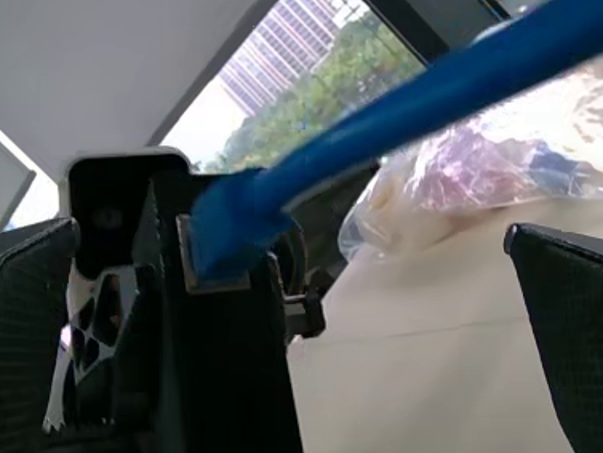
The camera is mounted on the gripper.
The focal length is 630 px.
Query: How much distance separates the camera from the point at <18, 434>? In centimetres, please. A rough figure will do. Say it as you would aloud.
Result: seven centimetres
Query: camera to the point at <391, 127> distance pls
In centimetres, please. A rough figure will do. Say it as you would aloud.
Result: seven centimetres
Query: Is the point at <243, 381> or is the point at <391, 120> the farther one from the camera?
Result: the point at <243, 381>
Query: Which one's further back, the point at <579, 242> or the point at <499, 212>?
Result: the point at <499, 212>
